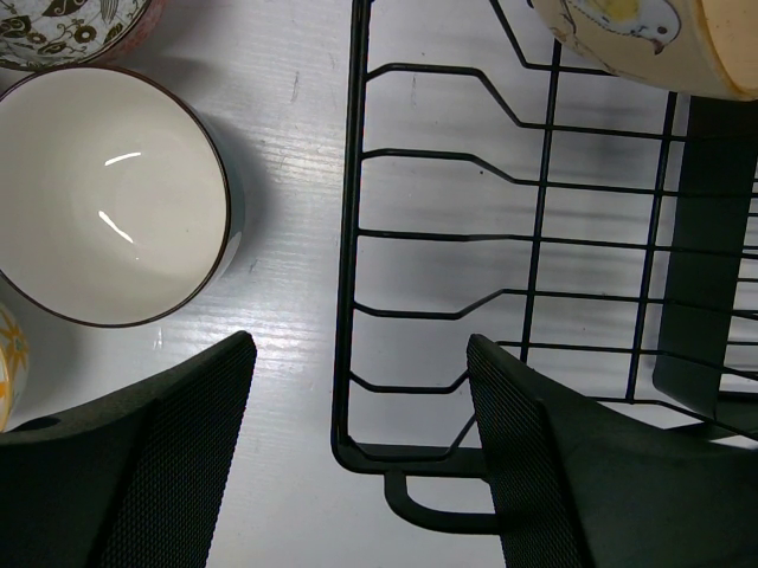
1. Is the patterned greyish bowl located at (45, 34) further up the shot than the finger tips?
Yes.
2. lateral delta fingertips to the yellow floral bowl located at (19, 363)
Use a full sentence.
The TCP must translate sideways to align with the yellow floral bowl located at (19, 363), by 18.1 centimeters left.
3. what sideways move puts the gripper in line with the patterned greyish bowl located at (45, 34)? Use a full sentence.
The horizontal offset in the image from the tool tip to the patterned greyish bowl located at (45, 34) is 16.2 centimeters left.
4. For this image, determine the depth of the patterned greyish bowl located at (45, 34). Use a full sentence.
From the lens, the patterned greyish bowl located at (45, 34) is about 23.0 centimeters away.
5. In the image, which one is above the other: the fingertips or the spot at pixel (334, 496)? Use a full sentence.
The fingertips appear above the spot at pixel (334, 496) in the image.
